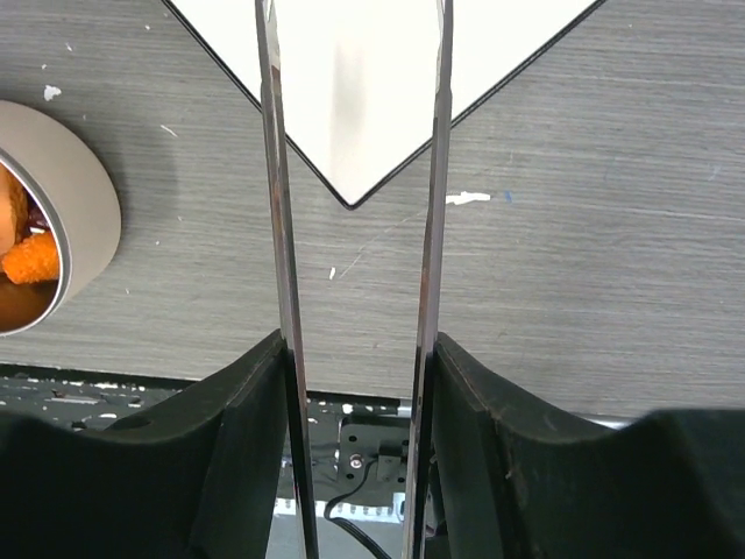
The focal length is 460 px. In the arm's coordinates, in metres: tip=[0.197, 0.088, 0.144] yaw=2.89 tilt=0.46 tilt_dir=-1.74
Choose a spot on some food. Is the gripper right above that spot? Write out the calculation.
Food: pixel (29, 256)
Where the gripper would land: (371, 221)
Gap right in the picture: about -0.185 m
Gap up in the picture: about -0.009 m
Picture right, in the arm's axes = (cos(yaw), sin(yaw)) = (cos(2.89), sin(2.89)) = (-0.969, 0.249)
Picture up, in the arm's axes = (-sin(yaw), cos(yaw)) = (-0.249, -0.969)
Move = gap right * picture right + gap up * picture up = -0.185 * (-0.969, 0.249) + (-0.009) * (-0.249, -0.969) = (0.182, -0.037) m
Target = tip + move = (0.197, 0.088) + (0.182, -0.037) = (0.379, 0.051) m
Distance to move = sqrt(0.182^2 + (-0.037)^2) = 0.186 m
Lined up (within 0.02 m)? 0.186 >= 0.02, so no
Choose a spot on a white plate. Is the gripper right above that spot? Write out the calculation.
White plate: pixel (357, 57)
Where the gripper would land: (371, 221)
Gap right in the picture: about -0.007 m
Gap up in the picture: about 0.088 m
Picture right, in the arm's axes = (cos(yaw), sin(yaw)) = (cos(2.89), sin(2.89)) = (-0.969, 0.249)
Picture up, in the arm's axes = (-sin(yaw), cos(yaw)) = (-0.249, -0.969)
Move = gap right * picture right + gap up * picture up = -0.007 * (-0.969, 0.249) + 0.088 * (-0.249, -0.969) = (-0.015, -0.087) m
Target = tip + move = (0.197, 0.088) + (-0.015, -0.087) = (0.182, 0.001) m
Distance to move = sqrt((-0.015)^2 + (-0.087)^2) = 0.088 m
Lined up (within 0.02 m)? 0.088 >= 0.02, so no
